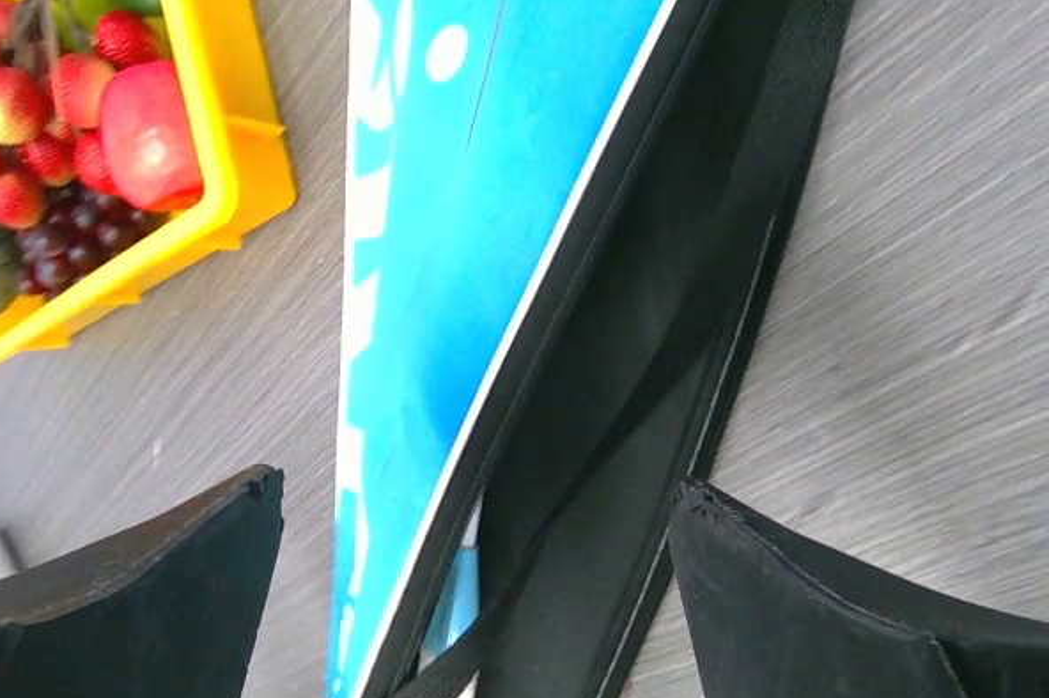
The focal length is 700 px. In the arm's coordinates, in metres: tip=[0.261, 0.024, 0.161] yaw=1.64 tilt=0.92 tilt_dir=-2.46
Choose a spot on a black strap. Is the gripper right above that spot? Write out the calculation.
Black strap: at (768, 146)
Going straight down, the gripper lands at: (706, 405)
Offset right in the picture ≈ 0.018 m
Offset up in the picture ≈ 0.093 m
Picture right, in the arm's axes = (cos(yaw), sin(yaw)) = (cos(1.64), sin(1.64)) = (-0.069, 0.998)
Picture up, in the arm's axes = (-sin(yaw), cos(yaw)) = (-0.998, -0.069)
Move = offset right * picture right + offset up * picture up = 0.018 * (-0.069, 0.998) + 0.093 * (-0.998, -0.069) = (-0.094, 0.012) m
Target = tip + move = (0.261, 0.024) + (-0.094, 0.012) = (0.167, 0.036) m
Length of the move = sqrt((-0.094)^2 + 0.012^2) = 0.095 m
Lined up (within 0.02 m)? 0.095 >= 0.02, so no
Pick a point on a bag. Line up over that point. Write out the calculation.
Bag: at (606, 408)
Going straight down, the gripper lands at: (706, 405)
Offset right in the picture ≈ -0.034 m
Offset up in the picture ≈ -0.003 m
Picture right, in the arm's axes = (cos(yaw), sin(yaw)) = (cos(1.64), sin(1.64)) = (-0.069, 0.998)
Picture up, in the arm's axes = (-sin(yaw), cos(yaw)) = (-0.998, -0.069)
Move = offset right * picture right + offset up * picture up = -0.034 * (-0.069, 0.998) + (-0.003) * (-0.998, -0.069) = (0.005, -0.034) m
Target = tip + move = (0.261, 0.024) + (0.005, -0.034) = (0.266, -0.010) m
Length of the move = sqrt(0.005^2 + (-0.034)^2) = 0.034 m
Lined up before moving (within 0.02 m)? 0.034 >= 0.02, so no
